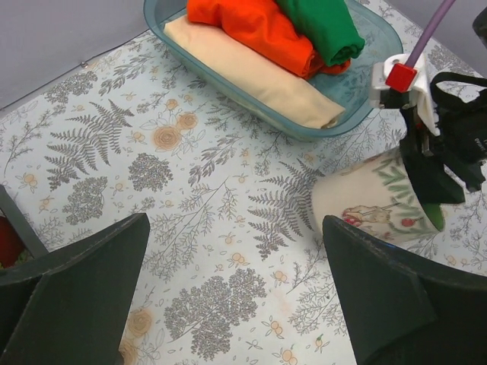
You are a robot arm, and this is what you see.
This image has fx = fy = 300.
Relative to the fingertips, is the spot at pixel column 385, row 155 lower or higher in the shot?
higher
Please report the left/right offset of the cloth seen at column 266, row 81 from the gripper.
40 mm right
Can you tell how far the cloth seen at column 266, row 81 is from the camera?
413 mm
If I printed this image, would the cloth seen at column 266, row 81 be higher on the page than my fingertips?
yes
